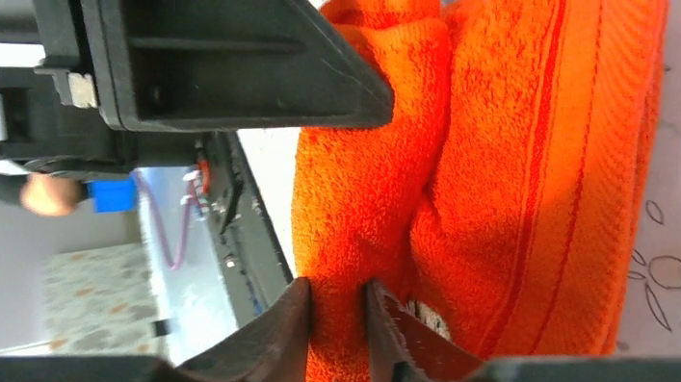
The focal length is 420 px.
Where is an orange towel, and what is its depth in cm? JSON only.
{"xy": [468, 202], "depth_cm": 12.9}
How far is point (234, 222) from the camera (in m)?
0.36
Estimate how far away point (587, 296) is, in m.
0.10
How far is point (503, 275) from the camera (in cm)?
12.1
